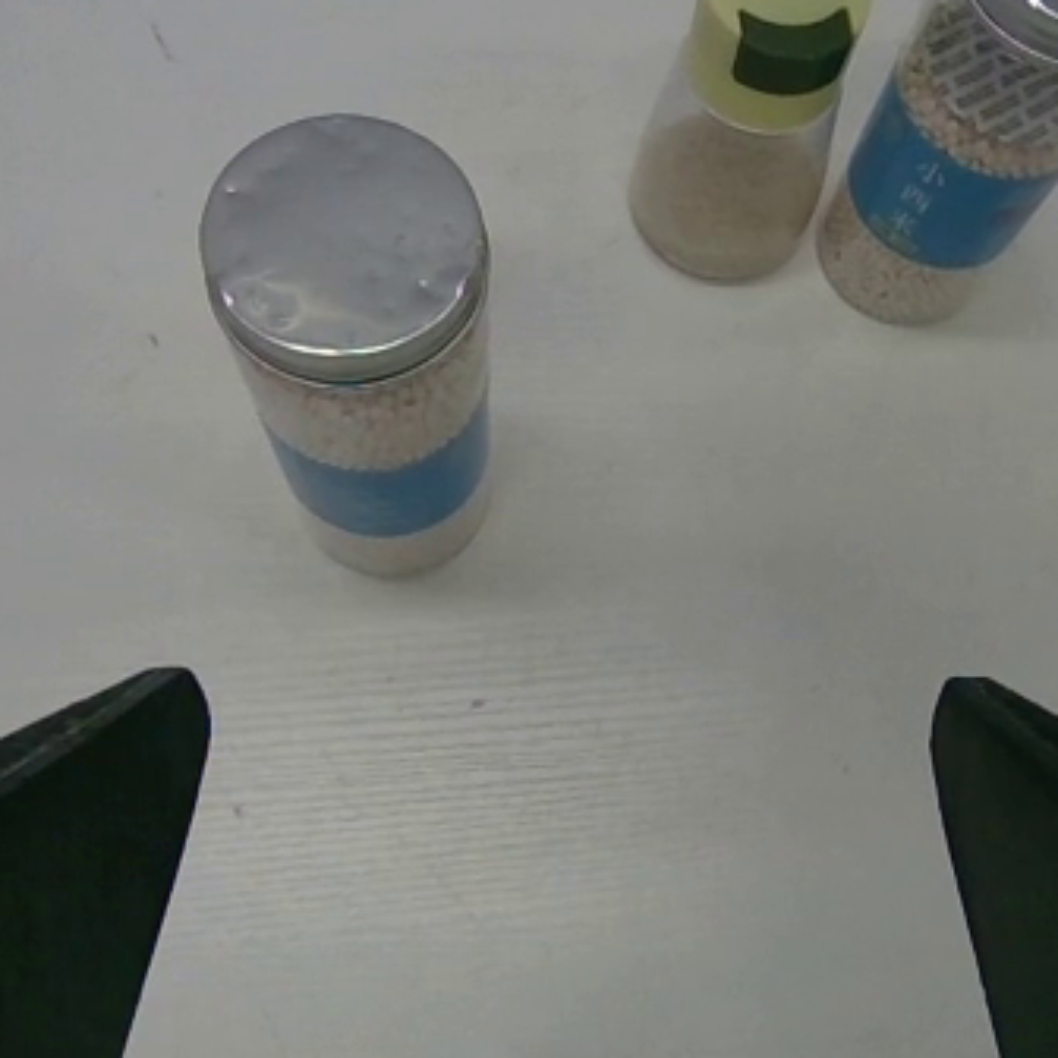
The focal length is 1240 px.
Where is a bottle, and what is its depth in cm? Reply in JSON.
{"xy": [735, 143], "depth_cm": 35.7}
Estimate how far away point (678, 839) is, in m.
0.36
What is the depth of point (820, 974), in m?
0.35
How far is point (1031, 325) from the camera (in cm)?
42.5
